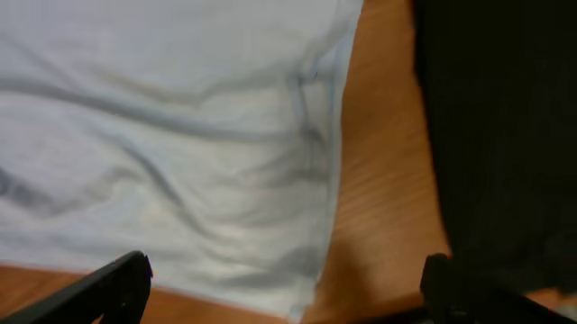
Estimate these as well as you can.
gripper-frame up/down to the fabric @ (171, 95) (cm; use signs: + is up):
+0.9
the fabric @ (171, 95) offset from gripper (L/R) (cm; count left as positive):
+11.6
forward TCP travel left to the fabric @ (171, 95) (cm):
22.1
